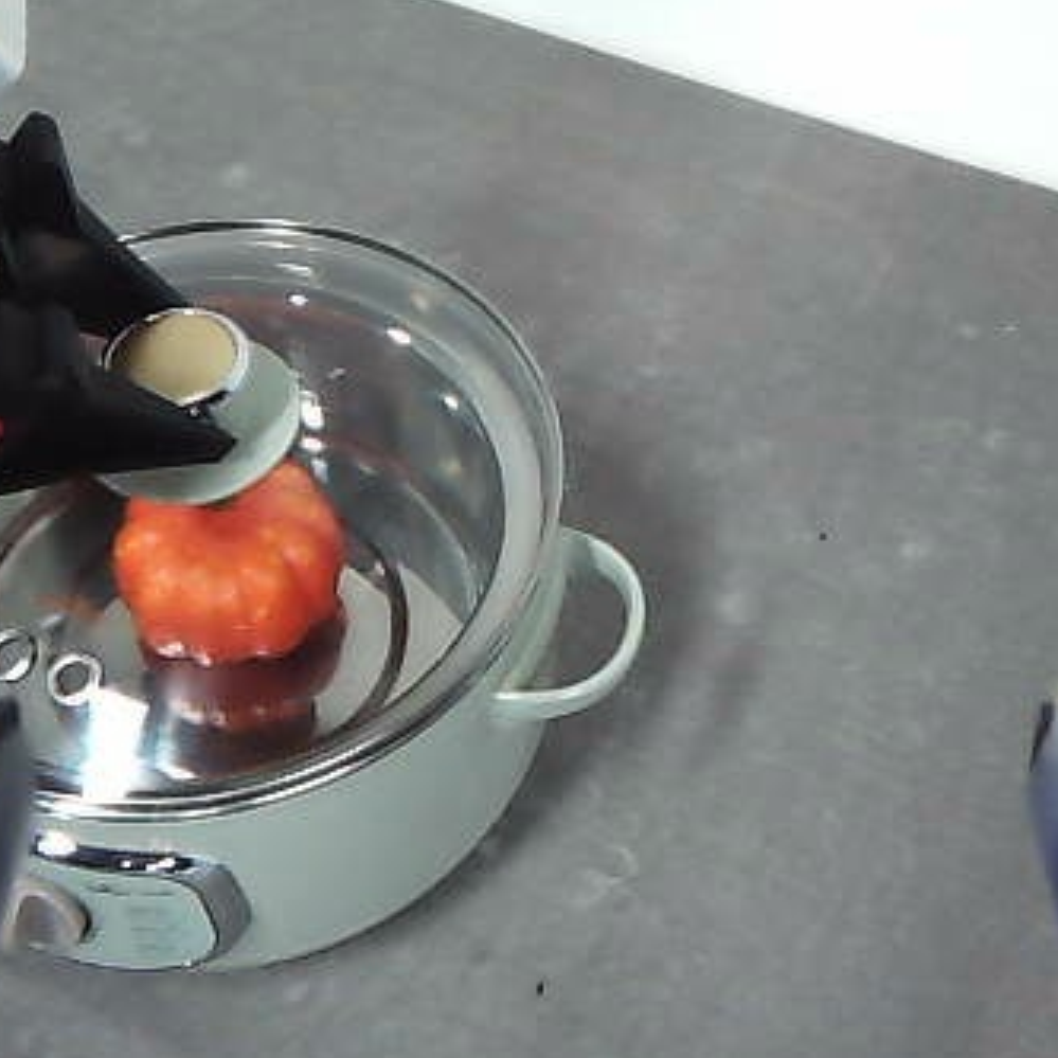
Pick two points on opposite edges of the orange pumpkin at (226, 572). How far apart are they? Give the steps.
Physical size ≈ 7.8 cm
Endpoints: (126, 597), (342, 544)
Size in pixels = √((342 − 126)² + (597 − 544)²) = 222 px
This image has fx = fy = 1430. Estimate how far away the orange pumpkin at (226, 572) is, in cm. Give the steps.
Depth = focal length × physical size ÷ size in pixels = 1430 × 7.8 ÷ 222 = 50.2 cm
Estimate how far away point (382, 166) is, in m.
0.797
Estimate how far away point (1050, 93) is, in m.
0.780
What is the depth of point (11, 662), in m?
0.548
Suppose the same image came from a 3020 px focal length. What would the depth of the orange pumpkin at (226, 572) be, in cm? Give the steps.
Depth = focal length × physical size ÷ size in pixels = 3020 × 7.8 ÷ 222 = 106.1 cm
